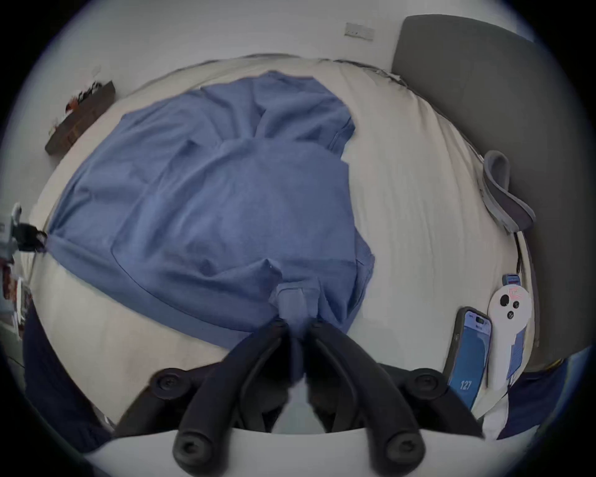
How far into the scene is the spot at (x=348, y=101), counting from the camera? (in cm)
28.2
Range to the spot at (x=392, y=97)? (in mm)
356
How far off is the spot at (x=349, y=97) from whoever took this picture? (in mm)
297
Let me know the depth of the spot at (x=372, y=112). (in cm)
27.3
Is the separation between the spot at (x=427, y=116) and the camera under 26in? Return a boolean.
true
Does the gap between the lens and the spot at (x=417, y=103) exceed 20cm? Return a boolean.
true
